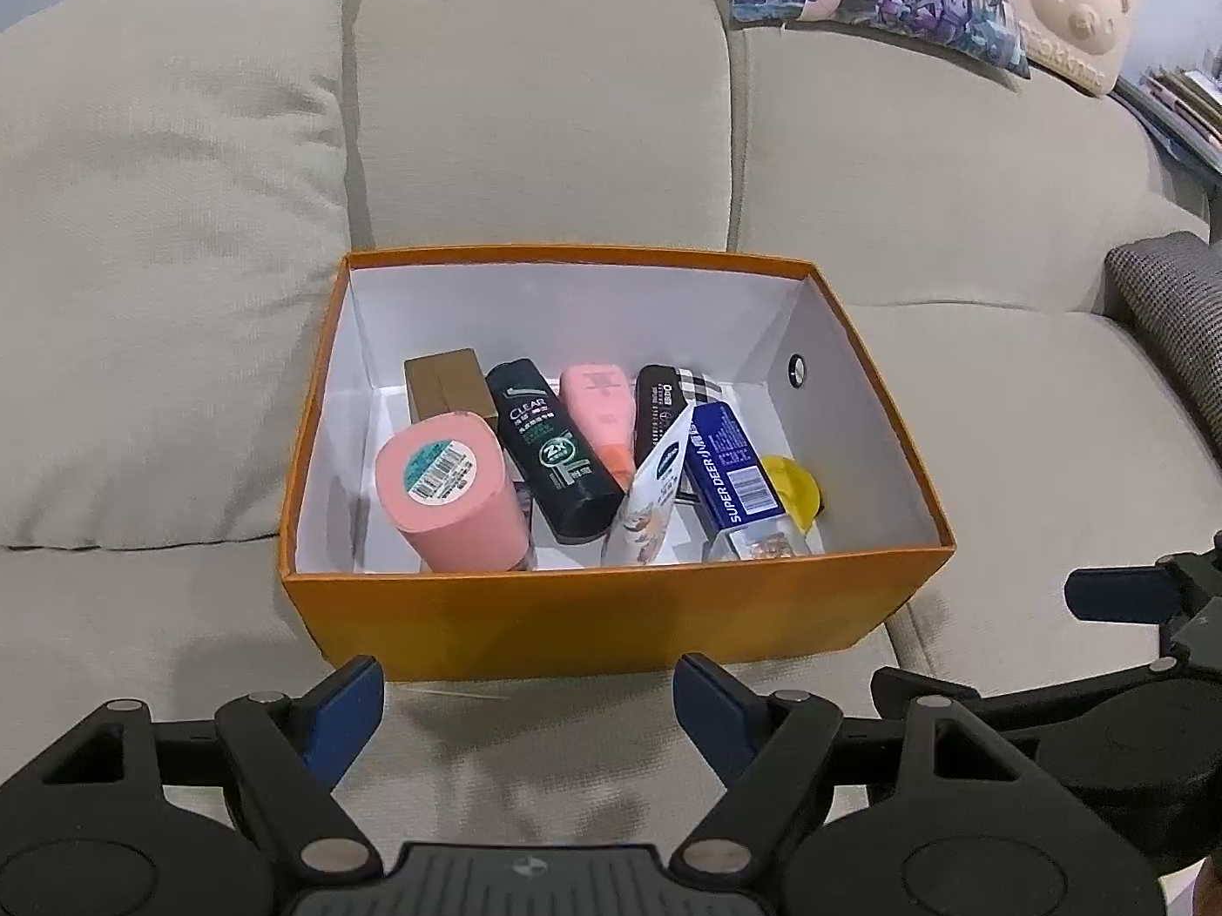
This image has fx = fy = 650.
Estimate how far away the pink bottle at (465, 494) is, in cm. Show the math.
True size ≈ 4.9 cm
Edges: (390, 519), (509, 480)
Apparent size = sqrt((509 - 390)^2 + (519 - 480)^2) = 125 px
Distance = focal length * true size / apparent size = 650 * 4.9 / 125 = 25.5 cm
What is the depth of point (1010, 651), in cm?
33.0
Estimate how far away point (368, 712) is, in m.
0.125
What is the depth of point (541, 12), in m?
0.385
